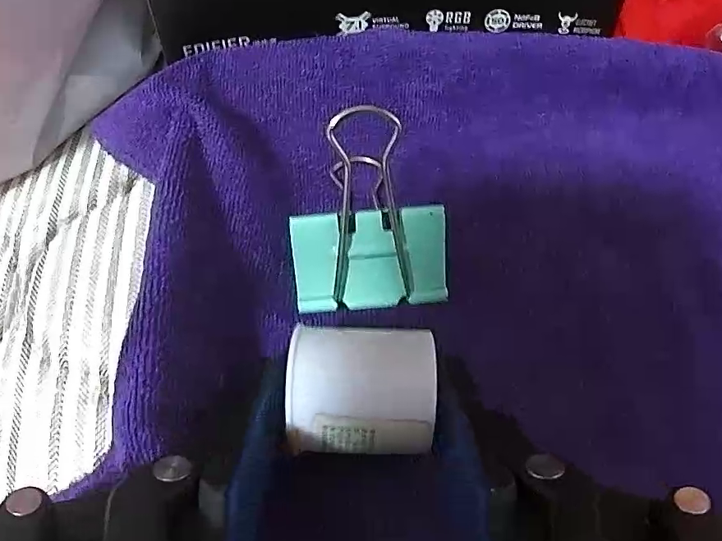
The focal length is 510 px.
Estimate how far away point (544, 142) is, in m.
0.17
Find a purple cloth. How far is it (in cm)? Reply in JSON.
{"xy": [663, 298], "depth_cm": 13.7}
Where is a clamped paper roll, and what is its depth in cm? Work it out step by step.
Location: (362, 391)
Edge pixels: (285, 388), (436, 392)
Size in pixels = √((436 - 285)² + (392 - 388)²) = 151 px
True size ≈ 3.1 cm
Depth = focal length × true size / size in pixels = 510 × 3.1 / 151 = 10.5 cm
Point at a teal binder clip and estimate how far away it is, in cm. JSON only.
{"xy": [380, 257], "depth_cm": 13.2}
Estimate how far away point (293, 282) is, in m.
0.14
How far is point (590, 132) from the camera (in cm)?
17.0
